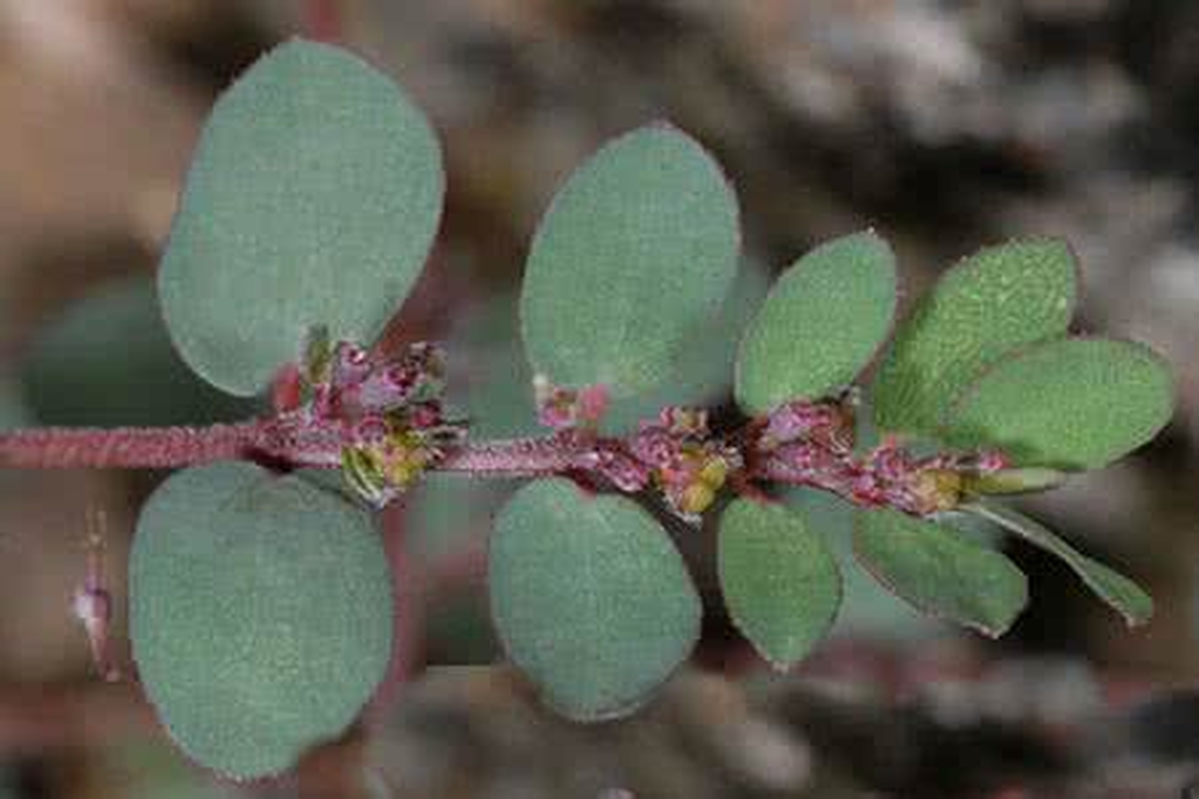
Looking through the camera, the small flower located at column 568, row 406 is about 2.4in away.
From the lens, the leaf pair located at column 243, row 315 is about 2.4in away.
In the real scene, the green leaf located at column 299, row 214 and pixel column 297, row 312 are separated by 0.1in, point to point.
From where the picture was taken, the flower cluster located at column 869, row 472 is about 2.3in away.
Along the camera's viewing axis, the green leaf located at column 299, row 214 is 2.4in out.
